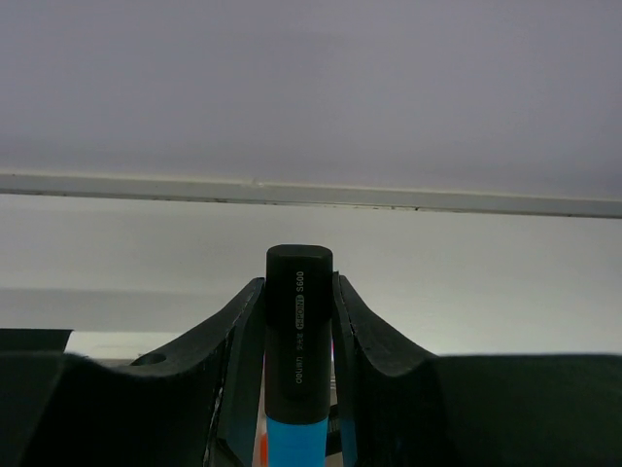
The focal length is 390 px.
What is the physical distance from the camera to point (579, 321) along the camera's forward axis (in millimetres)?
364

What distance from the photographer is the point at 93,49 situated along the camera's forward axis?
324 millimetres

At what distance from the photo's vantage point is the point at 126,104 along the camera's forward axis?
0.369 meters

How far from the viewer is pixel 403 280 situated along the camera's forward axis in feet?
1.262

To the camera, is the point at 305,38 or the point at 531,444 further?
the point at 305,38

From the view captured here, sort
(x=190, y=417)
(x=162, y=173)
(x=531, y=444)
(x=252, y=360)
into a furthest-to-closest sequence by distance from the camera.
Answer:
(x=162, y=173) > (x=252, y=360) > (x=190, y=417) > (x=531, y=444)

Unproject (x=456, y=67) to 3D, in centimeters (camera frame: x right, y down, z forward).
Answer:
(12.4, -14.6, 33.1)

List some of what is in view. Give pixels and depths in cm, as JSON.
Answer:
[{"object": "blue highlighter", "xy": [296, 428], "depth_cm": 13.3}]

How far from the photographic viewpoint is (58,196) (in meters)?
0.431

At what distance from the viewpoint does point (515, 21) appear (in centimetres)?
29.8

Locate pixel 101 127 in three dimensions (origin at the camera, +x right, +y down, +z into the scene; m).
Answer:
(-0.219, -0.112, 0.394)

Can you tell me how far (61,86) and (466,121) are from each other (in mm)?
387

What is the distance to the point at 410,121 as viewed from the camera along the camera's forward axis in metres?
0.378

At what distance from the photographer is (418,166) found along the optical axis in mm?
430

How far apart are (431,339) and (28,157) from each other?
1.562 feet

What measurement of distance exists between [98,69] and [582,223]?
52.5 centimetres

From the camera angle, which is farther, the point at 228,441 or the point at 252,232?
the point at 252,232

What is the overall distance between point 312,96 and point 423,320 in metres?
0.234
